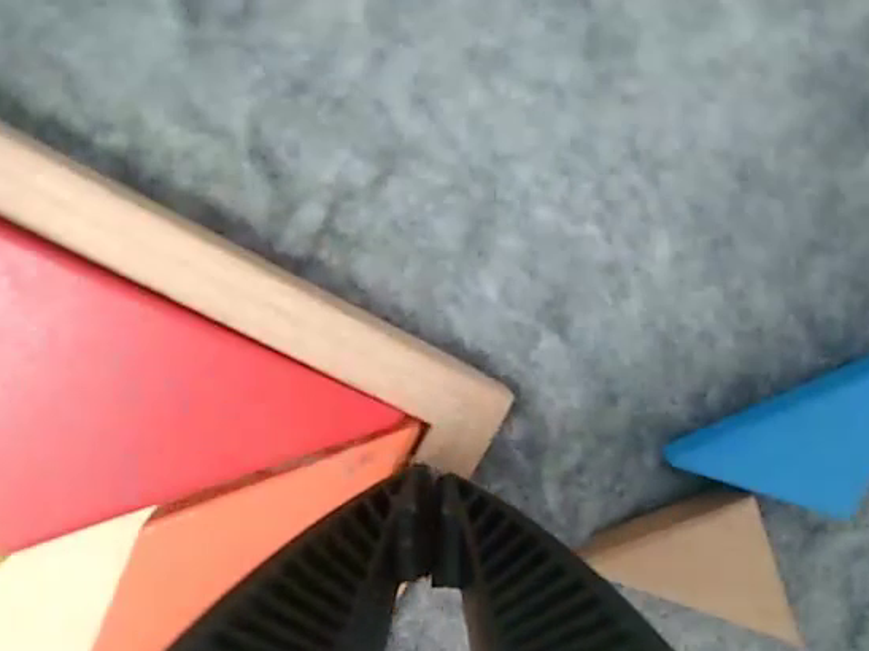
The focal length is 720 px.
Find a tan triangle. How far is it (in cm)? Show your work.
Location: (699, 553)
Endpoints: (686, 606), (727, 493)
Size in the image = √((727 − 686)² + (606 − 493)²) = 120 px
Real size ≈ 2.3 cm
Depth = focal length × real size / size in the image = 720 × 2.3 / 120 = 13.8 cm
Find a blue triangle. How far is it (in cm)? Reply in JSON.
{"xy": [818, 434], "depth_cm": 12.3}
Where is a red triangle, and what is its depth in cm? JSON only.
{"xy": [119, 394], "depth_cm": 11.4}
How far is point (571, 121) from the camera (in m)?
0.114
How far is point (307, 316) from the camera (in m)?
0.113
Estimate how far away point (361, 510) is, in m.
0.111
